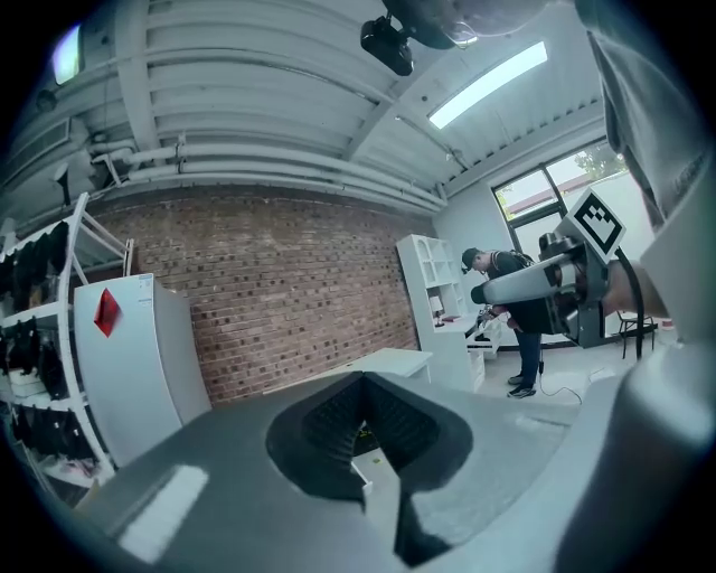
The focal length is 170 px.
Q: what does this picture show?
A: a wide fisheye view from a gripper in a brick-walled room, with a person in a cap working in the background.
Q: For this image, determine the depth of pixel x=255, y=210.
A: 1.29 metres
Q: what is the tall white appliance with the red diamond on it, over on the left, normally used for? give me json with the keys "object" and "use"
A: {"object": "fridge", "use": "keeping food and drinks cold"}
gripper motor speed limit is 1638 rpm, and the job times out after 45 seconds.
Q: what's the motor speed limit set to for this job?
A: the gripper motor speed limit is 1638 rpm.
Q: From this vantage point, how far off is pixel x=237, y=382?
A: 0.95 metres
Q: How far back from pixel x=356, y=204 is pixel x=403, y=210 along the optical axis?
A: 0.52 metres
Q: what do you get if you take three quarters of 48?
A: it's 36
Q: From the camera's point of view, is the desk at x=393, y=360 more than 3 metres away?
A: no
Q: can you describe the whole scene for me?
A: it's a fisheye view of a room with a brick wall, a white ceiling with exposed pipes, and a dark gripper in the foreground. shelves full of dark items stand on the left, and a person in a cap and dark clothes is standing by some white furniture on the right. another gripper device with a black and white square marker is also visible on the right.
